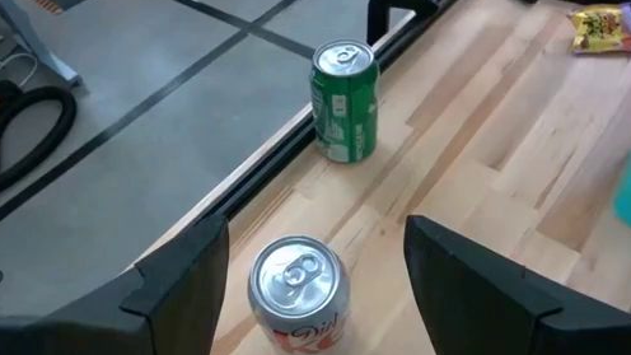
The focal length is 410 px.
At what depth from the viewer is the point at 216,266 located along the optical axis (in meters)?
0.090

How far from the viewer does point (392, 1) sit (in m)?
0.588

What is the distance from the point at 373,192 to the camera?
42.8 centimetres

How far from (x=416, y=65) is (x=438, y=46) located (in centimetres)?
5.0

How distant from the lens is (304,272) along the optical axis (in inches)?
9.91

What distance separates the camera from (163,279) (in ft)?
0.223

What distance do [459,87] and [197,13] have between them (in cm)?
218.8

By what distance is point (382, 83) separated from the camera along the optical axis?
527mm

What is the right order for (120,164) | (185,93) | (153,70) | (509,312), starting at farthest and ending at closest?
(153,70)
(185,93)
(120,164)
(509,312)

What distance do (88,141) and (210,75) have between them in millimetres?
633

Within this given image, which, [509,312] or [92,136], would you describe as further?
[92,136]

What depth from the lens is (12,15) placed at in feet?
6.154

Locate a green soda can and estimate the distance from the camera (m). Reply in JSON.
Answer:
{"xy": [345, 103], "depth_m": 0.377}

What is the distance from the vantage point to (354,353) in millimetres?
337

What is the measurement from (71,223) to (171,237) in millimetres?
1304

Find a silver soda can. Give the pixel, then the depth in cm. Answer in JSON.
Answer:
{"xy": [300, 303], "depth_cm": 24.0}

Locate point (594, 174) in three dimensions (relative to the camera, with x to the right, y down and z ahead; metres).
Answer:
(0.271, -0.003, 0.420)

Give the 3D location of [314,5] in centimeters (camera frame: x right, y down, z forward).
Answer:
(-0.7, -95.4, 226.5)

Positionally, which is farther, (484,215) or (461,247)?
(484,215)
